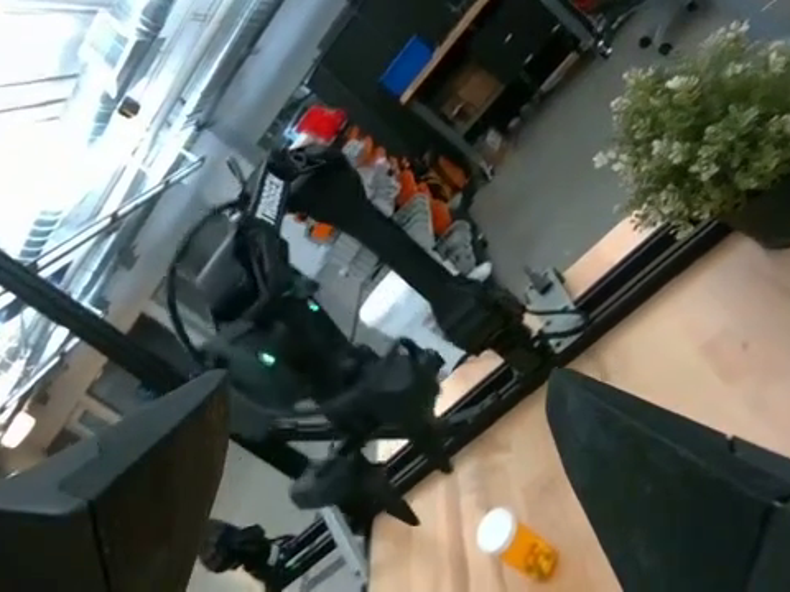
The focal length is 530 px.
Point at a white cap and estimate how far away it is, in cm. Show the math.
Pixel: (496, 528)
Edge pixels: (497, 508), (497, 553)
Apparent span = 553 - 508 = 45 px
Real span ≈ 4.1 cm
Distance from the camera = focal length * real span / apparent span = 530 * 4.1 / 45 = 48.3 cm
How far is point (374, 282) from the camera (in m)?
2.919
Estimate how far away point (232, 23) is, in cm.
453.1
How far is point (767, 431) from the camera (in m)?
0.416
